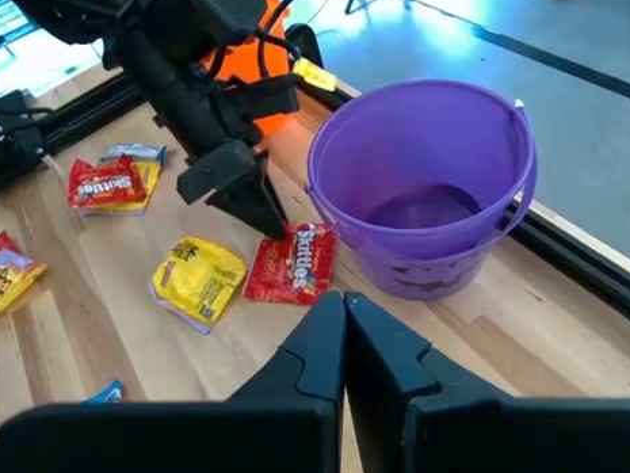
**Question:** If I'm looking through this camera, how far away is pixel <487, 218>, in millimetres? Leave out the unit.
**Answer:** 258

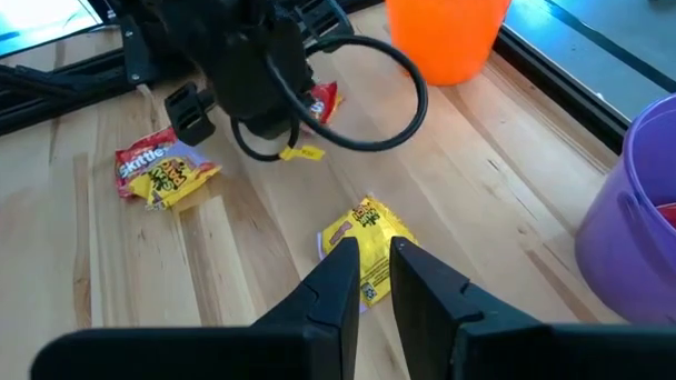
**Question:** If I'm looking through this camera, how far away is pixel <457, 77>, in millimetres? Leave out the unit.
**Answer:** 404

